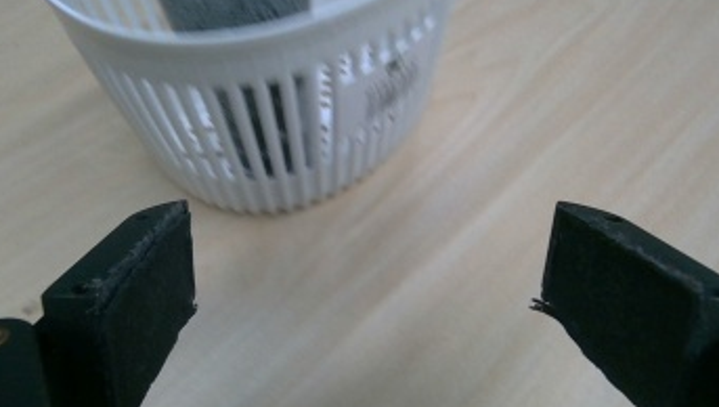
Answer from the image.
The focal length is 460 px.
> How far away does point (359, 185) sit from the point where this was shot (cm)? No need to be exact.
Approx. 22 centimetres.
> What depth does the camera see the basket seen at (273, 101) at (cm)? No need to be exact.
Approx. 15 centimetres.
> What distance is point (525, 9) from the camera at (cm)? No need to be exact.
Approx. 29 centimetres.
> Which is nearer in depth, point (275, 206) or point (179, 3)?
Point (179, 3).
